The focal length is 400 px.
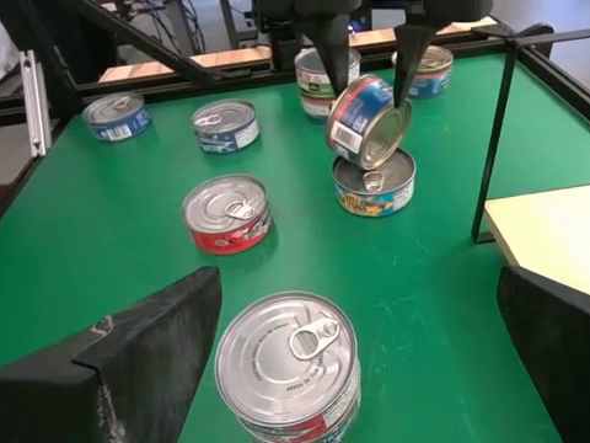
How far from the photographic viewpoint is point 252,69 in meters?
0.71

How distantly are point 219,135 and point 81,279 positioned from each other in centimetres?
22.8

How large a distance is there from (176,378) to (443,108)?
0.54 meters

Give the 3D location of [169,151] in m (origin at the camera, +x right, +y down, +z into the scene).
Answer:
(-0.171, -0.095, 0.559)

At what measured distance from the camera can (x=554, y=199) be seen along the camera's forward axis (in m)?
0.31

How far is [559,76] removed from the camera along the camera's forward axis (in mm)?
519

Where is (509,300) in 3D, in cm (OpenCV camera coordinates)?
(5.5, 2.0, 9.8)

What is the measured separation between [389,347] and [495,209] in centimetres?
14.3

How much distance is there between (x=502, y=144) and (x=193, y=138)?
0.41 metres

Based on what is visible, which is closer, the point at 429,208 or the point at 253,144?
the point at 429,208

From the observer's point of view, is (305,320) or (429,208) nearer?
(305,320)

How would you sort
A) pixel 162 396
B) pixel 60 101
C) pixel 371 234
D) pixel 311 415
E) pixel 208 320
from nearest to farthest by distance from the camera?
pixel 162 396, pixel 208 320, pixel 311 415, pixel 371 234, pixel 60 101

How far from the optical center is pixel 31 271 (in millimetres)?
425

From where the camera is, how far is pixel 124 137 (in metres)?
0.60

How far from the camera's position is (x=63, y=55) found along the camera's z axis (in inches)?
25.92

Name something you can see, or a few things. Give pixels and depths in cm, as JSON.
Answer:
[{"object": "can", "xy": [288, 362], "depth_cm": 23.8}]

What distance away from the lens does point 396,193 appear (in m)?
0.39

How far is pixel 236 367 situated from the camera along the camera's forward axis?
24.1 cm
